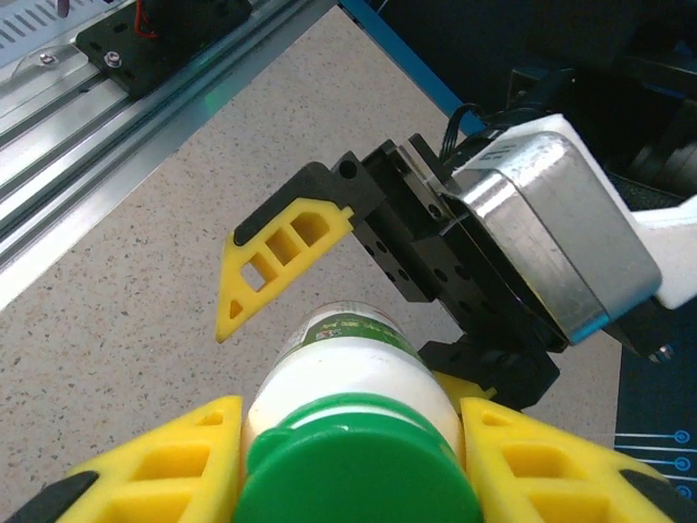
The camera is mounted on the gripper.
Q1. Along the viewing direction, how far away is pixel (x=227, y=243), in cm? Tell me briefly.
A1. I'd estimate 14.1 centimeters.

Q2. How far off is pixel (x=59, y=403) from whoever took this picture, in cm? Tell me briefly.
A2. Depth: 29.5 centimeters.

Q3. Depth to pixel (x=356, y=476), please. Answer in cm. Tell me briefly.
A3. Estimated at 6.4 centimeters.

